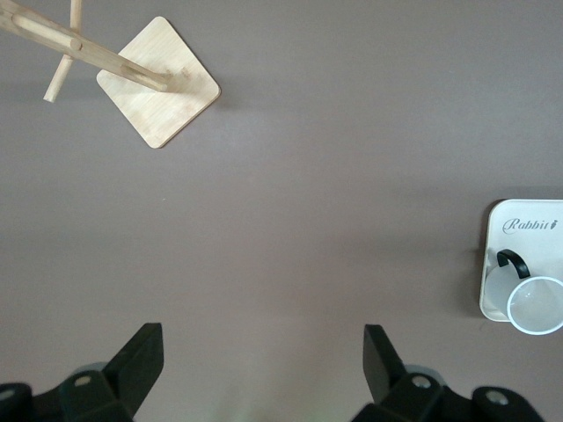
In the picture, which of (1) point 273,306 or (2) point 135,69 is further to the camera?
(1) point 273,306

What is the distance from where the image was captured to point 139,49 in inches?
22.48

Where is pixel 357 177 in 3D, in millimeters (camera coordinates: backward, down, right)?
(-588, -65, 126)

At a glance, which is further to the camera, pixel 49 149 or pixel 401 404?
pixel 49 149

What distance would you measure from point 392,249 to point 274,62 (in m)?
0.380

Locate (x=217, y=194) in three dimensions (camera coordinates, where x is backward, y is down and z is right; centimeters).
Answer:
(-61.3, -3.6, -12.0)

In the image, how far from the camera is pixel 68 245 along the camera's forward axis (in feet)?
2.146

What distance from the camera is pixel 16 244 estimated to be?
662 millimetres

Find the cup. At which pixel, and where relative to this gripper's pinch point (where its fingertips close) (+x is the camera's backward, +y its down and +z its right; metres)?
(535, 304), offset (-0.411, 0.091, 0.438)

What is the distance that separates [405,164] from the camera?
578mm

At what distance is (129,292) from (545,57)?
827 mm

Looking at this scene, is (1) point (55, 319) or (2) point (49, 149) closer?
(2) point (49, 149)

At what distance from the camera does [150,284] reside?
2.147 ft

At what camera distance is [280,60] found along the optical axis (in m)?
0.565

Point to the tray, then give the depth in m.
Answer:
(519,220), 0.576 m

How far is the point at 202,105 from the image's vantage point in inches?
22.80

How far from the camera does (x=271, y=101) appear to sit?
578 mm

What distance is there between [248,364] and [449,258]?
1.407ft

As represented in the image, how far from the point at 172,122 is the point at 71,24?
0.777ft
